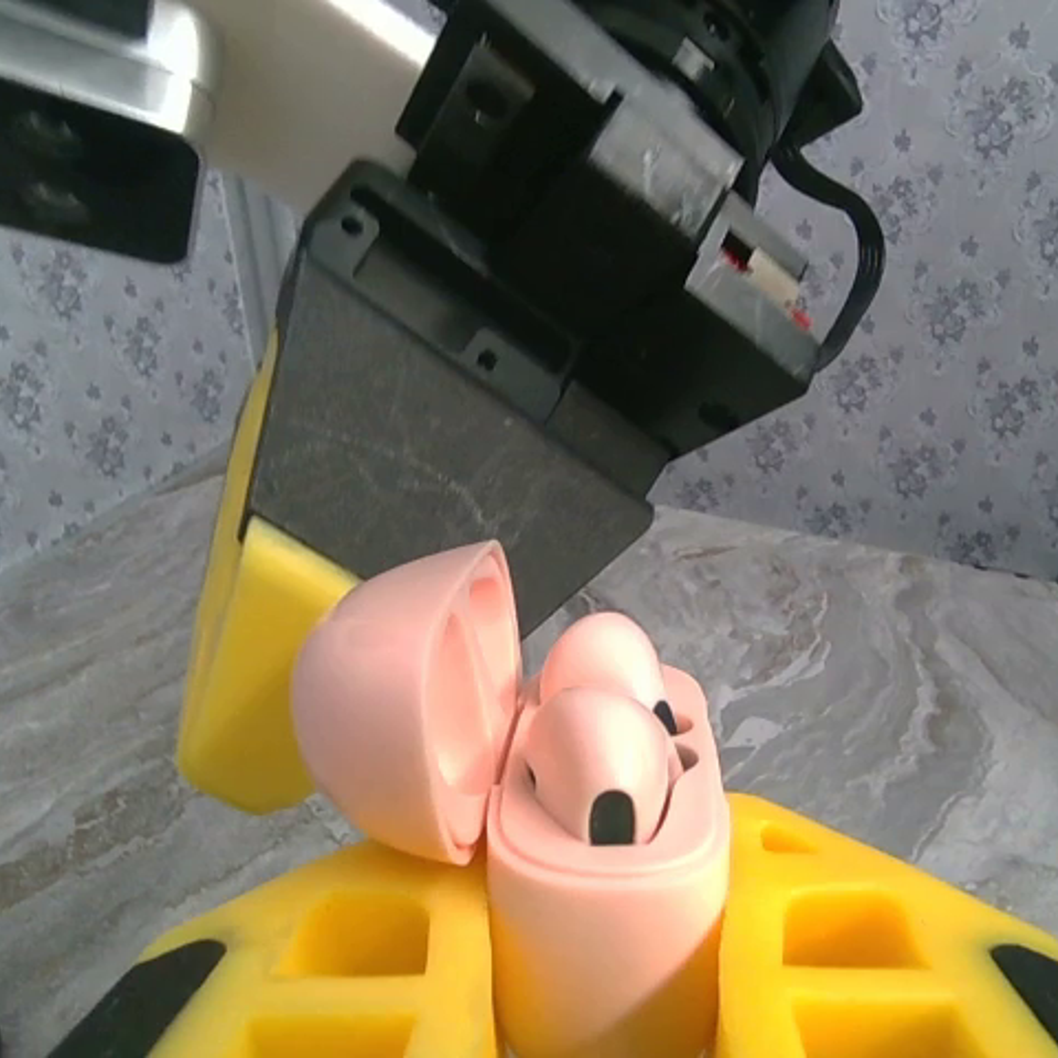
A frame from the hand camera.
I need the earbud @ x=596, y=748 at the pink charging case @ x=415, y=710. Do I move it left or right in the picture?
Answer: Left.
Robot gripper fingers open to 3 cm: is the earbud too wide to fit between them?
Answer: No.
